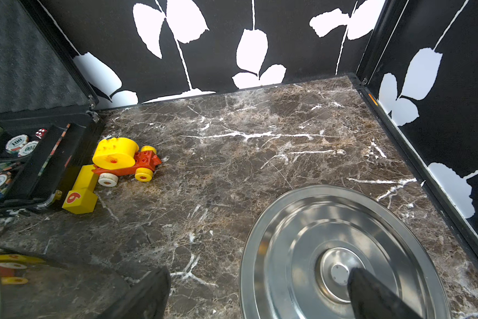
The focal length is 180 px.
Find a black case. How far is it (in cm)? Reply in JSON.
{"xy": [45, 97], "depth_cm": 38.2}
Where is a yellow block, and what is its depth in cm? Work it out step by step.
Position in the image: (115, 152)
Opposite edges: (115, 138), (115, 169)
Apparent span = 169 - 138 = 31 px
Actual span ~ 5.0 cm
Depth = focal length * actual span / apparent span = 180 * 5.0 / 31 = 29.0 cm
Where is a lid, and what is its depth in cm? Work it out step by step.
Position in the image: (324, 231)
Opposite edges: (242, 257), (428, 257)
Apparent span = 428 - 242 = 186 px
Actual span ~ 26.3 cm
Depth = focal length * actual span / apparent span = 180 * 26.3 / 186 = 25.5 cm
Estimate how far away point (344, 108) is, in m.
0.422
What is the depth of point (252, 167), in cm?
35.1
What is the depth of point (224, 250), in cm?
27.7
